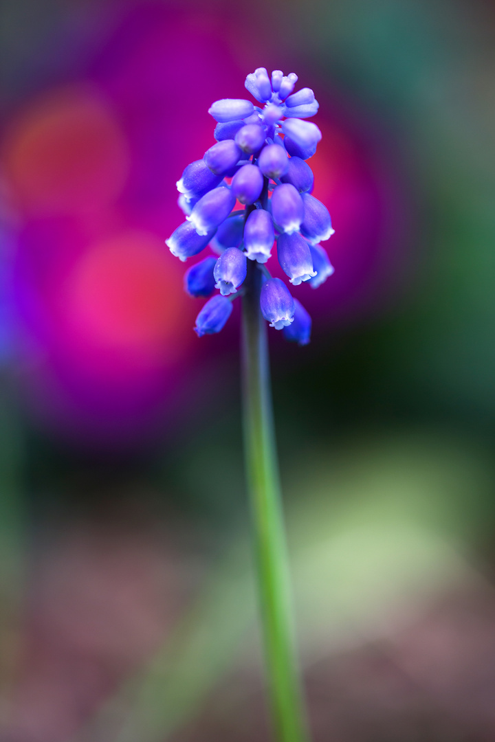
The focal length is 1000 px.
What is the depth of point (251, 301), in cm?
11.9
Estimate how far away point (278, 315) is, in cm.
11.3
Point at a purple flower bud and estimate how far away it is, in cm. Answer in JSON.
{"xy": [259, 235], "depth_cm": 10.9}
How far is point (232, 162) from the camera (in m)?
0.112
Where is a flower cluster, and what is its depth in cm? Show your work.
Pixel: (264, 201)
Opposite edges: (217, 330), (267, 72)
Apparent span = √((267 - 217)² + (330 - 72)²) = 263 px
True span ≈ 3.0 cm
Distance from the camera = focal length × true span / apparent span = 1000 × 3.0 / 263 = 11.4 cm
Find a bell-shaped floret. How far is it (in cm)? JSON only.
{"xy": [295, 257], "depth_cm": 11.5}
